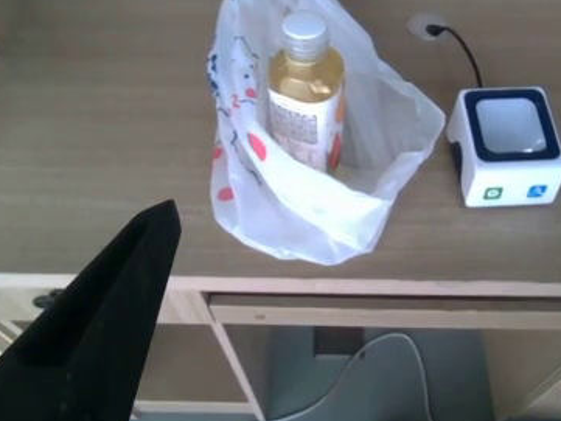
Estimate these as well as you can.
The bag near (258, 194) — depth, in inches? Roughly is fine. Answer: About 17 inches.
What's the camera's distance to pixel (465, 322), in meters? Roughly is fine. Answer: 0.51 meters from the camera.
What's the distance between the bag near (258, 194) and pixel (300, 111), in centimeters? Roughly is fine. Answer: My estimate is 8 centimeters.
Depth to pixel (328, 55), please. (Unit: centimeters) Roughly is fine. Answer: About 40 centimeters from the camera.
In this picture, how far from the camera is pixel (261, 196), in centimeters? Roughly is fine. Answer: Roughly 43 centimeters.
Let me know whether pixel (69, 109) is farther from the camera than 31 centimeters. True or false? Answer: True.
